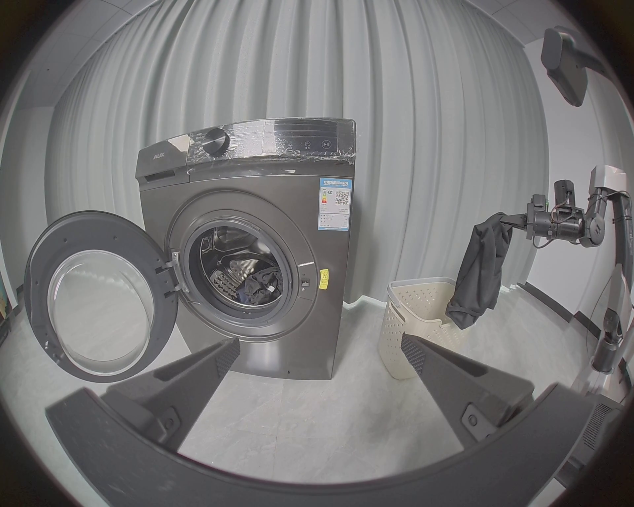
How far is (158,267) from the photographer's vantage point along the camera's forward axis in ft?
1.173

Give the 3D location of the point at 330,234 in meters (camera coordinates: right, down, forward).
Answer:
(0.029, -0.042, 0.377)

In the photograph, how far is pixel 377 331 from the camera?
0.860m

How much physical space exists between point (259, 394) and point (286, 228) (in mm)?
627

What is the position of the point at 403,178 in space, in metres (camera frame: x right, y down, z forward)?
(0.463, -0.406, 0.820)

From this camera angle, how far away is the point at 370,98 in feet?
2.140

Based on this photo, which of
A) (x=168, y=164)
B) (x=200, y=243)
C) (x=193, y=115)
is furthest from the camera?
(x=193, y=115)

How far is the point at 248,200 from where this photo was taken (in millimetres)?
360

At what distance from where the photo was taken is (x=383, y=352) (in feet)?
2.200

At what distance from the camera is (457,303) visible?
39.1 cm

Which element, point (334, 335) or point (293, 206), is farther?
point (334, 335)

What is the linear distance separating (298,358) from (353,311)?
1.880 ft

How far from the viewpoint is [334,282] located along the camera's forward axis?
419 mm

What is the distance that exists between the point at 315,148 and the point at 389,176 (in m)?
0.715

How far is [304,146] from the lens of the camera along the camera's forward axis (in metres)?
0.305

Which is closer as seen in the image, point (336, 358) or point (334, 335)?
point (334, 335)

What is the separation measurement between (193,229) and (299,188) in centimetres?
29.6

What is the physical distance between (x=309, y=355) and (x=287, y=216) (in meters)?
0.449

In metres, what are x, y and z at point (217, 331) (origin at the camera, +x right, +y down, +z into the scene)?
(-0.333, 0.263, 0.494)

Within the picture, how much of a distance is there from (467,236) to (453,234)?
103mm

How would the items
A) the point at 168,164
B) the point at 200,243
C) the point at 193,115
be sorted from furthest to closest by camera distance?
the point at 193,115 > the point at 200,243 > the point at 168,164

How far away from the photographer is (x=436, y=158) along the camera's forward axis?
0.756 m

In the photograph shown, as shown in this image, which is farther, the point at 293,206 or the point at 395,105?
the point at 395,105
